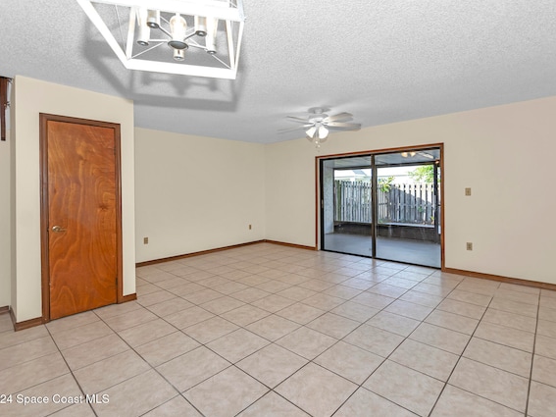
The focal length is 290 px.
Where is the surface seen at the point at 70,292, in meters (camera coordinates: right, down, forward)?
(-2.22, 0.90, 3.19)

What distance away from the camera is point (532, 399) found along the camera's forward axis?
1.74 meters

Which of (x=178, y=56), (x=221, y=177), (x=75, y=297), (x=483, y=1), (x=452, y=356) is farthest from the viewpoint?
(x=221, y=177)

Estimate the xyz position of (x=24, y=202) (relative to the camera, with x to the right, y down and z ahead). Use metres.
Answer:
(-2.49, -0.06, 2.95)

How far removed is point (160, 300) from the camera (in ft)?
11.7

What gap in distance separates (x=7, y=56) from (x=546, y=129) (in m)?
5.78

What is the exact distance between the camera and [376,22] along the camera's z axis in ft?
6.53

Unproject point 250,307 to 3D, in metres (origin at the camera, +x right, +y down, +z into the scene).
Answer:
(-0.30, 1.12, 3.28)

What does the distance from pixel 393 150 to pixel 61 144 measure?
4660 mm

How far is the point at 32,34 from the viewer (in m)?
2.22

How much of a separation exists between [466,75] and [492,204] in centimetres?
204

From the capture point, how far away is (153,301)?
3.54m

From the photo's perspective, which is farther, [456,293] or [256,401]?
[456,293]

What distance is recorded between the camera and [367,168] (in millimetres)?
5553

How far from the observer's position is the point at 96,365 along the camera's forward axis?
7.48ft

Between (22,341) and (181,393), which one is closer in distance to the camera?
(181,393)

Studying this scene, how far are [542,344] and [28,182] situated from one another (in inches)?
194

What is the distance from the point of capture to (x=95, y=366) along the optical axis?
2267 millimetres

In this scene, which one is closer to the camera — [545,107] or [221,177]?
[545,107]

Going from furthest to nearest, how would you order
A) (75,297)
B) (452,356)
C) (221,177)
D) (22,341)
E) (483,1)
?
1. (221,177)
2. (75,297)
3. (22,341)
4. (452,356)
5. (483,1)

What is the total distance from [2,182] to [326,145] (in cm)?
491

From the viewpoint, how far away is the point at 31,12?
194 cm

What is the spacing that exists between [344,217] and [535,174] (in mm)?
3368
